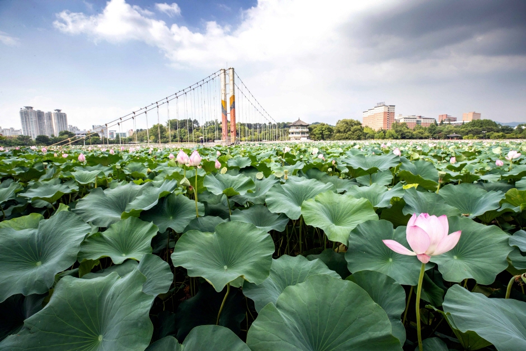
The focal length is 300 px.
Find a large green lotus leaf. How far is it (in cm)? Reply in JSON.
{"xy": [226, 254], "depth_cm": 117.7}
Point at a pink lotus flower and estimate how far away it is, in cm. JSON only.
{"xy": [426, 237], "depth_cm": 81.7}
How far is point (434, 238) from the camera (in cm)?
82.9
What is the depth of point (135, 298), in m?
0.877
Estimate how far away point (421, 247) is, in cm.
83.0
